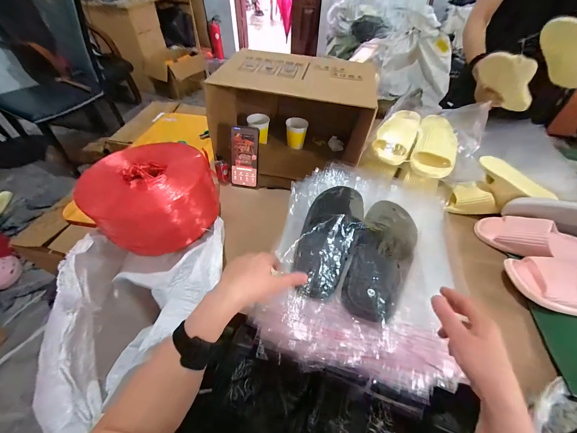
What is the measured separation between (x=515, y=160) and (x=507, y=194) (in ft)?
1.793

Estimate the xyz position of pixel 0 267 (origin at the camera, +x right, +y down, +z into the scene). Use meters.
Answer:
(-1.214, 0.214, 1.042)

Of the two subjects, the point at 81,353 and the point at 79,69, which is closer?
the point at 81,353

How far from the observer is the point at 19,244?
37.55 inches

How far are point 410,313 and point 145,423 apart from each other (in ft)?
1.374

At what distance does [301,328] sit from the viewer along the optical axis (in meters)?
0.416

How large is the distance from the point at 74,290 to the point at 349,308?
495mm

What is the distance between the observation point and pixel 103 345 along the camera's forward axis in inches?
18.39

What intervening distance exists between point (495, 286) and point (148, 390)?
69.2 cm

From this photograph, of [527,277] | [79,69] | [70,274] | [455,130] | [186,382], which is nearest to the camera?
[186,382]

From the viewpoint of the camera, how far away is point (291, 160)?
79.9 centimetres

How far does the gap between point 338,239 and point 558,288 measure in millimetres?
441

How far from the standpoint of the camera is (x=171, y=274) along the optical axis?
501mm

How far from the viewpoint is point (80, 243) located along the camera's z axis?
0.502 meters

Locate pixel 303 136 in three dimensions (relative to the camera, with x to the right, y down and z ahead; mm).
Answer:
(50, -263, 810)

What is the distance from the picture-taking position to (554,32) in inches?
25.19

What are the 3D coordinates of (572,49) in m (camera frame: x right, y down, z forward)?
(0.731, -0.429, 0.637)

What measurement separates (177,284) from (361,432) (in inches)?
17.11

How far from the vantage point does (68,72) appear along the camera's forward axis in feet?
5.633

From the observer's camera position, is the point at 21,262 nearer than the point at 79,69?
Yes

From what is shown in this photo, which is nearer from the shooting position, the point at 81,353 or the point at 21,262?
the point at 81,353

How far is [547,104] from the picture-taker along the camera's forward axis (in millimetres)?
885

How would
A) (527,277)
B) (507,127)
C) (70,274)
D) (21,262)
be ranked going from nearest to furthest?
(70,274) < (527,277) < (507,127) < (21,262)
